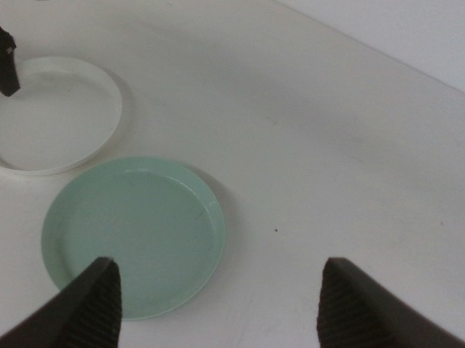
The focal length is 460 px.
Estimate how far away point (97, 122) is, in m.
0.569
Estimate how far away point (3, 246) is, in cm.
47.3
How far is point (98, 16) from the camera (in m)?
0.697
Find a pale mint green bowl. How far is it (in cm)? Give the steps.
Location: (136, 212)
Edges: (57, 197), (214, 270)
Span in pixels = √((214 − 57)² + (270 − 197)²) = 173 px
Actual span ≈ 18.3 cm
Depth = focal length × actual span ÷ span in pixels = 460 × 18.3 ÷ 173 = 48.7 cm
